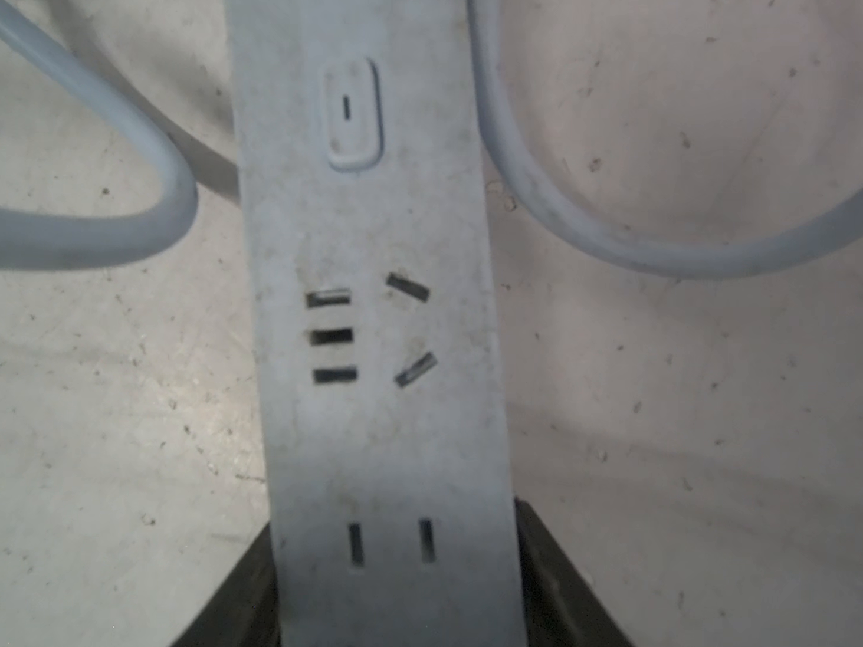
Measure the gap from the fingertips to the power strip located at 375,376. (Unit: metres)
0.043
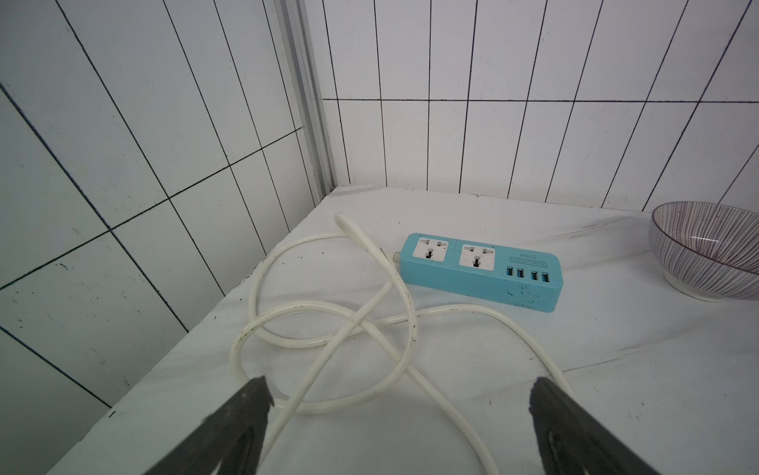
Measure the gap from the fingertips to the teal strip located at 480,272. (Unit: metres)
0.178
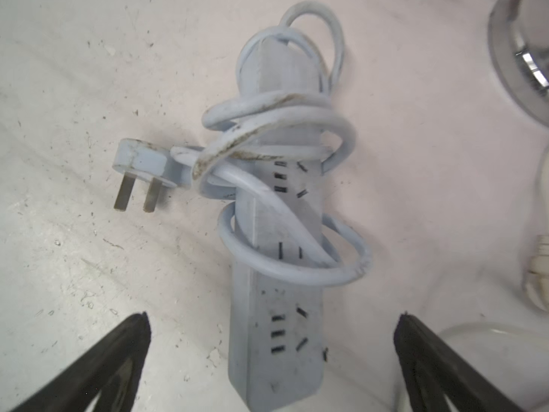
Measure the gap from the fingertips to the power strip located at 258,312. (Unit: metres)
0.019
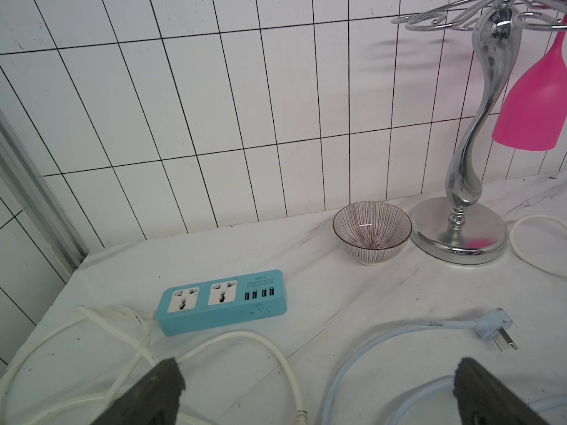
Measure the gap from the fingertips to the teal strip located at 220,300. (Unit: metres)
0.275
